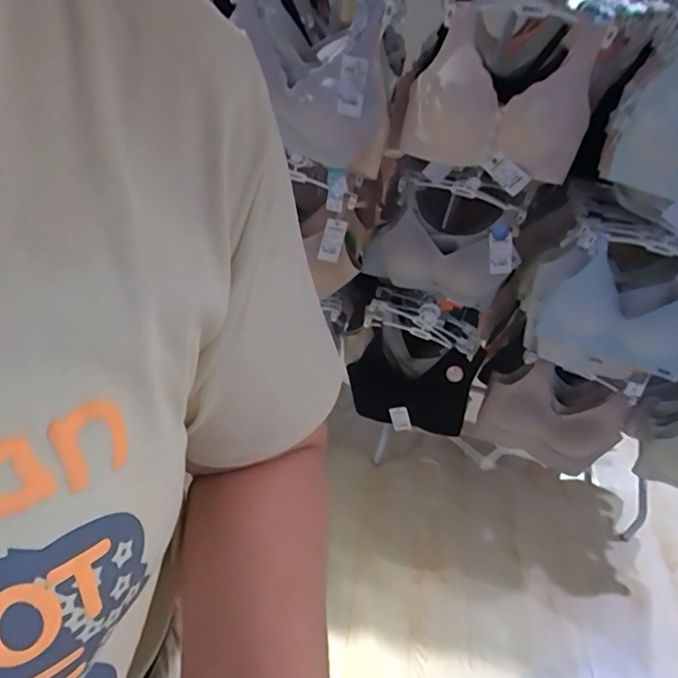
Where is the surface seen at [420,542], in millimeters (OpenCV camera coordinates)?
(254, 637, 1592)

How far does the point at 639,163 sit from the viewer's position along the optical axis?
2.953ft

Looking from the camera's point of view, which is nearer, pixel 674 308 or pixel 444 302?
pixel 674 308

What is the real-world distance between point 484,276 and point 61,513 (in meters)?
1.116

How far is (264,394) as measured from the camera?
10.28 inches

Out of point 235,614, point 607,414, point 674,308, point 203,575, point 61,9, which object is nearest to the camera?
point 61,9

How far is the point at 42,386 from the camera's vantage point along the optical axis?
14.9 centimetres

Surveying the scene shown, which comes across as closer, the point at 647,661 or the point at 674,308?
the point at 674,308

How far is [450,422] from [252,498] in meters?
1.173

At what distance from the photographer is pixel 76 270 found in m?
0.152

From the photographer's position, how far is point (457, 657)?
1312 millimetres

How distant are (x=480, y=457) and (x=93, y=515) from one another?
186.6cm

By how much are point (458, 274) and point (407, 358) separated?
13.10 inches

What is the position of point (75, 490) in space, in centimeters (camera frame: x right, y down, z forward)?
(-8.4, 4.8, 15.8)

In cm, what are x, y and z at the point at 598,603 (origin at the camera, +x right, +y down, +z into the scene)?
(74.6, 76.1, 148.1)

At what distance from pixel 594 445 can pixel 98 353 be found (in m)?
1.398

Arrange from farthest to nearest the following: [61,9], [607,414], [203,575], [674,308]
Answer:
[607,414]
[674,308]
[203,575]
[61,9]

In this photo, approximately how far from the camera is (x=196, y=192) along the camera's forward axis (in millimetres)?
178

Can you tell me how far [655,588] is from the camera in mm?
1552

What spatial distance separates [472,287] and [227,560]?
102.5cm

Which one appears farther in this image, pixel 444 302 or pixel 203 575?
pixel 444 302

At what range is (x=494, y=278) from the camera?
1.167 m

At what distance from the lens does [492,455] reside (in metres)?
1.921
